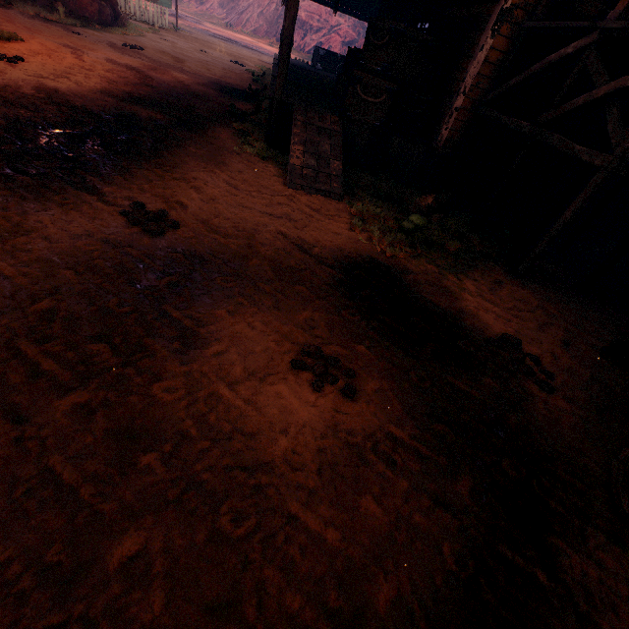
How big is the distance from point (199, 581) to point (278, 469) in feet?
2.24

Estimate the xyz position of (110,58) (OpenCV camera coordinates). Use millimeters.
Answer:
(-6267, -7867, 9664)

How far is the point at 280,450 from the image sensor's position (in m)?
2.16

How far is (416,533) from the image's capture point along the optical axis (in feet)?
6.59

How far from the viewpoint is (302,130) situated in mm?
6480

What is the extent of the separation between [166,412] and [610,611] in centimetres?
312

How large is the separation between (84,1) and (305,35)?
1405 inches

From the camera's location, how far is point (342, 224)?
5.18m

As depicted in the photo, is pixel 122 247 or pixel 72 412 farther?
pixel 122 247

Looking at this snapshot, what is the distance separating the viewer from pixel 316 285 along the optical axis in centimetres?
374

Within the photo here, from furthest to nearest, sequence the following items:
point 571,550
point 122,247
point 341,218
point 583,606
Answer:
point 341,218 > point 122,247 > point 571,550 > point 583,606

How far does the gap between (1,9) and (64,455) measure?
16324 millimetres

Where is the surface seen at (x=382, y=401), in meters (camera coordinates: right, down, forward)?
(0.59, 0.75, 2.72)

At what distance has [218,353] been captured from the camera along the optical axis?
264 cm

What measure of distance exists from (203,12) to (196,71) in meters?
52.2

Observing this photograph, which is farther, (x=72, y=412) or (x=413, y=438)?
(x=413, y=438)

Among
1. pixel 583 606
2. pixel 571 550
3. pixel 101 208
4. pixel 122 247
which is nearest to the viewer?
pixel 583 606

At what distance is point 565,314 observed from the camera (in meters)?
4.93

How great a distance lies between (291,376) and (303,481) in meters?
0.82

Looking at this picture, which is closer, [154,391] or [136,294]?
[154,391]

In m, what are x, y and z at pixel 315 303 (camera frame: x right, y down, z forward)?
(0.02, -0.12, 3.46)

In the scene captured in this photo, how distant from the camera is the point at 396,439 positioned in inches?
97.7

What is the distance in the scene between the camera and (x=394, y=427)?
2533 millimetres
